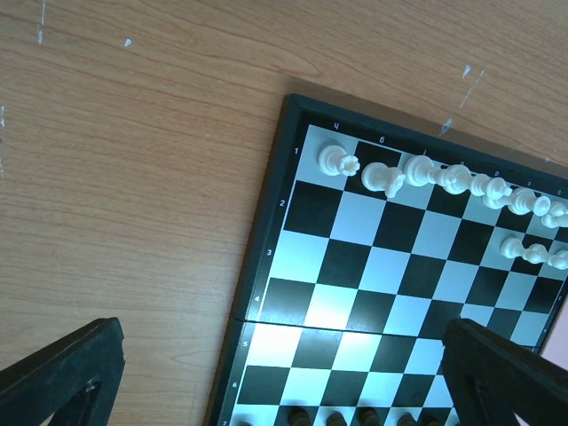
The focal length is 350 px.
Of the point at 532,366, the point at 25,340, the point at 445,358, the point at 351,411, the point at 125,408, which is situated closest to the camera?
the point at 532,366

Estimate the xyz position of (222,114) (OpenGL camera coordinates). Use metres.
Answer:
(-0.034, 0.058, -0.201)

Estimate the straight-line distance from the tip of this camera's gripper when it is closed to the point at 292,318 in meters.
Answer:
0.139

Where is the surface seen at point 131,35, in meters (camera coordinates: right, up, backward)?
(-0.078, 0.093, -0.179)

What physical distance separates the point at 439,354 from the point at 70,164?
0.950 ft

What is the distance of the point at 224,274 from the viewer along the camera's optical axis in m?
0.227

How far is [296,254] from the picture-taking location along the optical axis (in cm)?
21.8

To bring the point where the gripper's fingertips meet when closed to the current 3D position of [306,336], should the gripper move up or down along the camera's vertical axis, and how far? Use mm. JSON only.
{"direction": "down", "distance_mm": 49}

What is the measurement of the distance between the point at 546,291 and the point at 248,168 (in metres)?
0.268

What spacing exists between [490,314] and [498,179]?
0.445 feet

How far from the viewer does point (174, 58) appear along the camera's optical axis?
187 mm

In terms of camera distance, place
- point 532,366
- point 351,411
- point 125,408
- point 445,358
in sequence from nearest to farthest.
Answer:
point 532,366 → point 445,358 → point 125,408 → point 351,411

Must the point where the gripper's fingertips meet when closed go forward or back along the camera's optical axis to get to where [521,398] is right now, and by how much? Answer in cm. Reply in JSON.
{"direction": "back", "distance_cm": 3.1}

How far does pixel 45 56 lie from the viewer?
172 millimetres

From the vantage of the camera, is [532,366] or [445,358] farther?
[445,358]

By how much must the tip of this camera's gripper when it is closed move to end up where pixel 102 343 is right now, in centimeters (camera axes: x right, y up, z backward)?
(-4.5, 0.3, 1.0)

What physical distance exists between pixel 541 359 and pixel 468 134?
0.705ft

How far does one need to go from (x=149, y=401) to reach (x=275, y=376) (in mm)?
89

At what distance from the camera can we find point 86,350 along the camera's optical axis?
0.256 feet

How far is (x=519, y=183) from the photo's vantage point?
24.7 centimetres

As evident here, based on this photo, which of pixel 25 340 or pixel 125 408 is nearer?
pixel 25 340

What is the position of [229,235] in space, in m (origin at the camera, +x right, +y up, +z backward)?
(-0.033, -0.013, -0.221)

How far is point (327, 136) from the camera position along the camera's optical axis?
0.203 metres

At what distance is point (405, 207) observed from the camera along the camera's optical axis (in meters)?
0.229

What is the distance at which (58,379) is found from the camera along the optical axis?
0.226 feet

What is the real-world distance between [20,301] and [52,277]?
2.3 centimetres

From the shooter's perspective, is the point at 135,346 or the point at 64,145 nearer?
the point at 64,145
